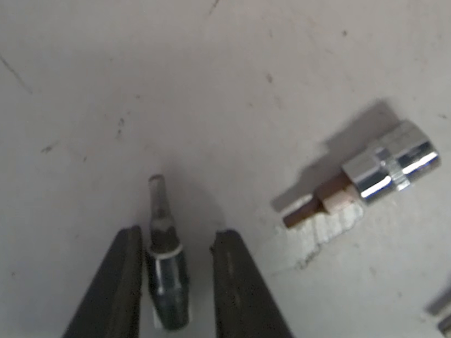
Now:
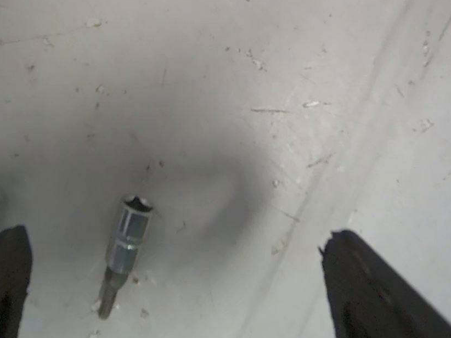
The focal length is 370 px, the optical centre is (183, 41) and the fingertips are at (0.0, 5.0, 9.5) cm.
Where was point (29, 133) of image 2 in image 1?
out of view
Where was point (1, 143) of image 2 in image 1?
[436, 97]
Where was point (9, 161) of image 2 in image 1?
[433, 119]
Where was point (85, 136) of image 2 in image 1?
out of view
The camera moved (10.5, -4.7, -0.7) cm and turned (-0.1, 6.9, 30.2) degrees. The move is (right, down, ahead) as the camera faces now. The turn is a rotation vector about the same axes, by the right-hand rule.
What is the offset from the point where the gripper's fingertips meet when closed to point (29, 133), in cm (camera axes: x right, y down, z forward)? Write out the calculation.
Match in image 1: out of view, so can't triangulate
Estimated depth ≈ 11.0 cm
Right of the camera ≈ -4.5 cm
Down from the camera ≈ 2.6 cm
From the fingertips = (right, down, depth) − fingertips = (-4.5, 2.6, 11.0) − (0.0, 5.0, 9.5) = (-4.5, -2.4, 1.5) cm
Would the fingertips close on that exact spot? no
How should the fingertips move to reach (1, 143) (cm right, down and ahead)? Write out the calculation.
Match in image 1: (436, 97)
Lens distortion: small
Without the rotation = (436, 97) rotated by (0.1, -6.9, -30.2) degrees = (371, -22)
Disparity in x = 371 − 1 = 370 px
Pixels from centre = 371 − 183 = 188 px
Depth = (focal length × move right − pixels from centre × move ahead) / disparity = (370 × 10.5 − 188 × (-0.7)) / 370 = (3885 − (-131.6)) / 370 = 4016.6 / 370 = 10.9 cm
Right of the camera ≈ -5.3 cm
Down from the camera ≈ 2.8 cm
From the fingertips = (right, down, depth) − fingertips = (-5.3, 2.8, 10.9) − (0.0, 5.0, 9.5) = (-5.3, -2.2, 1.4) cm
Would the fingertips close on that exact spot? no
